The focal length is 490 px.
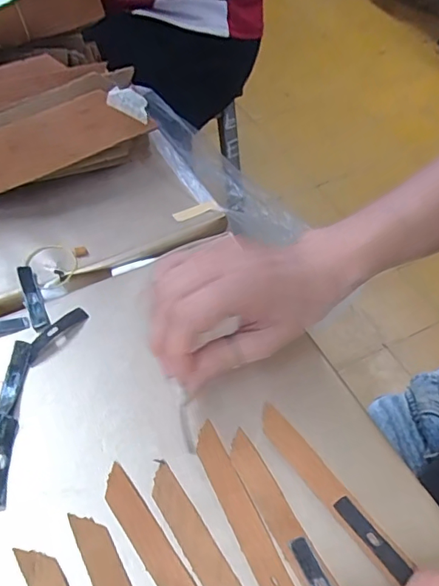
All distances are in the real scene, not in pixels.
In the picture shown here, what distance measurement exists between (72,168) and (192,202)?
98 millimetres

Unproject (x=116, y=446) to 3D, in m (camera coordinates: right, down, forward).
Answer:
(-0.062, 0.092, 0.279)

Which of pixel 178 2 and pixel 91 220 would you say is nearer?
pixel 91 220

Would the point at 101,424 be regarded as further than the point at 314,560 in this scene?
Yes

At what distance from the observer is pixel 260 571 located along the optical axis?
0.235 meters

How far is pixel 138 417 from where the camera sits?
11.49 inches

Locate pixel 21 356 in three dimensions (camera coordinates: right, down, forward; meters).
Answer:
(-0.129, 0.042, 0.314)

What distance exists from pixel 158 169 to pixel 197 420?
24.3 cm

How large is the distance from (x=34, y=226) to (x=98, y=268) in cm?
6.5

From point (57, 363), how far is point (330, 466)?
18.5 centimetres

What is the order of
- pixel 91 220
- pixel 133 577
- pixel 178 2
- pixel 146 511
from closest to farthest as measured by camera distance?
pixel 133 577
pixel 146 511
pixel 91 220
pixel 178 2

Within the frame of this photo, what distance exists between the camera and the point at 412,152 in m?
1.983

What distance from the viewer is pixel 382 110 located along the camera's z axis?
1956 mm

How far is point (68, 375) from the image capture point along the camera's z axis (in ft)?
1.016

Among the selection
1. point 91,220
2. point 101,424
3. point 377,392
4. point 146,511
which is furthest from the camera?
point 377,392

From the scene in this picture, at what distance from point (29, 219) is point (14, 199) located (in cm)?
2.5

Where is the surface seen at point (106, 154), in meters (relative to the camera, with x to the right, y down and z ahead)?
(-0.090, -0.107, 0.412)

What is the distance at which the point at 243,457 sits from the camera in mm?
273

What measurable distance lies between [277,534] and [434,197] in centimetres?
24.6

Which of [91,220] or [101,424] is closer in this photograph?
[101,424]

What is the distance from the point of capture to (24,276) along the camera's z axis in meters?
0.356

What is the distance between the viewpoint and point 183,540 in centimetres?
24.4

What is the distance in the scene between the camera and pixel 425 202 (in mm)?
344
